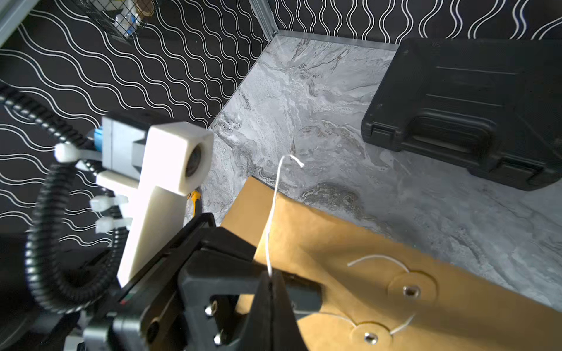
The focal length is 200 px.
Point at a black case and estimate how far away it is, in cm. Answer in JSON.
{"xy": [471, 106], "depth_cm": 28.3}
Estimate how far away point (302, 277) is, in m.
0.116
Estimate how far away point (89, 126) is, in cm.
45.8
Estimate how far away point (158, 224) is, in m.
0.112
